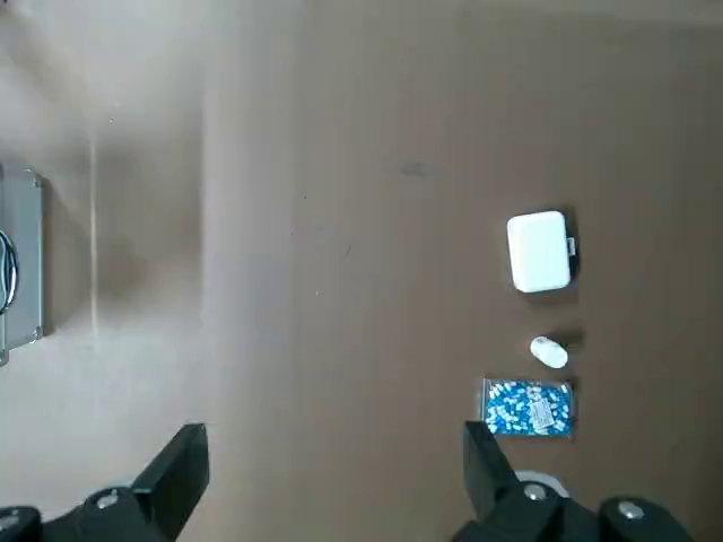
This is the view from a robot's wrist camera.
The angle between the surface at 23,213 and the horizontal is 88°.
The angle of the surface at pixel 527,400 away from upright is 87°.
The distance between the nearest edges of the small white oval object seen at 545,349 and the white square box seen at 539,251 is 7.0 cm.
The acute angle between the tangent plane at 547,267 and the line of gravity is 87°.
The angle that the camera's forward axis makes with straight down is 5°.
